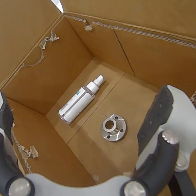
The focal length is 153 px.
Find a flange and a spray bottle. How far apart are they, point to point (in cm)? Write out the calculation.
Flange: pixel (113, 128), depth ≈ 29.1 cm
Spray bottle: pixel (80, 100), depth ≈ 34.6 cm
Difference across the image ≈ 8.1 cm
Depth difference = 34.6 − 29.1 = 5.5 cm
Total distance = √(difference across the image² + depth difference²) = √(8.1² + 5.5²) = 9.8 cm
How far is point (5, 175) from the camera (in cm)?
6.3
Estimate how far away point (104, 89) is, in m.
0.369
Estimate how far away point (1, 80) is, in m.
0.322
